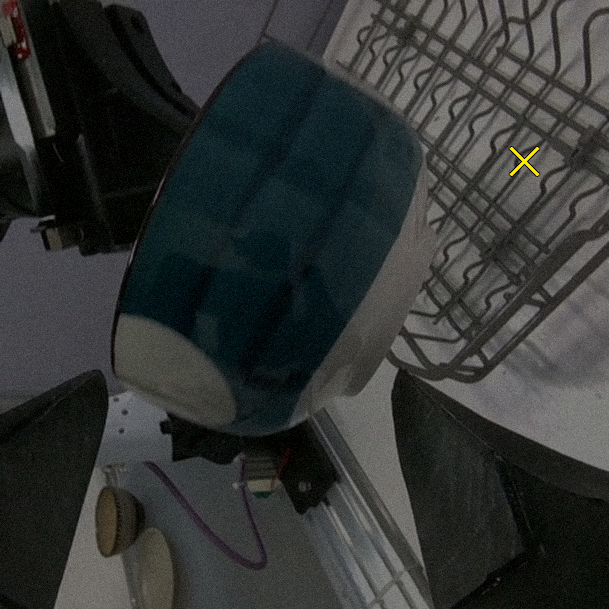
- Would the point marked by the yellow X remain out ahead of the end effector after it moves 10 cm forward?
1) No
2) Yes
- 2
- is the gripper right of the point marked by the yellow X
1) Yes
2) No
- 2
